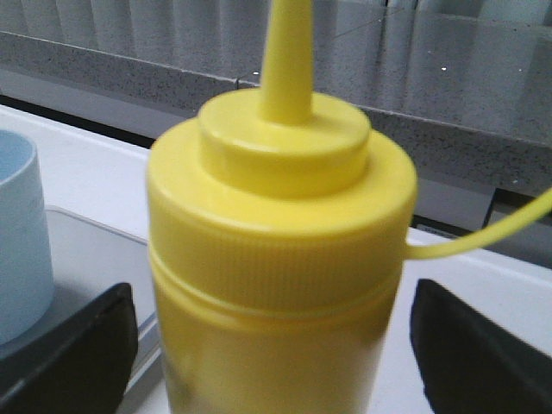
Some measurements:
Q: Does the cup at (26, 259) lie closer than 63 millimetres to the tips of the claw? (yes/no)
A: No.
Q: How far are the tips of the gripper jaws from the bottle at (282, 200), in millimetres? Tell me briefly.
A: The gap from the gripper tips to the bottle at (282, 200) is around 49 millimetres.
